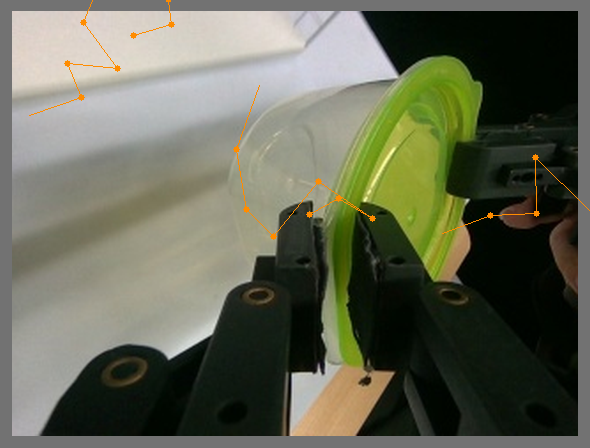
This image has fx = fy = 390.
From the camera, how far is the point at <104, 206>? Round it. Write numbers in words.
Twenty centimetres
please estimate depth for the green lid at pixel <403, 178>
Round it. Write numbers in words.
Sixteen centimetres
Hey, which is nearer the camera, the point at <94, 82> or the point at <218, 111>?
The point at <94, 82>
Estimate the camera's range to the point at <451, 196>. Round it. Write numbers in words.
Seventeen centimetres
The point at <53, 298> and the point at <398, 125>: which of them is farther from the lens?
The point at <53, 298>
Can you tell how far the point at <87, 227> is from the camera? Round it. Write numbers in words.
Nineteen centimetres
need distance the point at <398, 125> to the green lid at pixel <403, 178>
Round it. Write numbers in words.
Two centimetres
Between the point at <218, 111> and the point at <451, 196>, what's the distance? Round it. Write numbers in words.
Eighteen centimetres
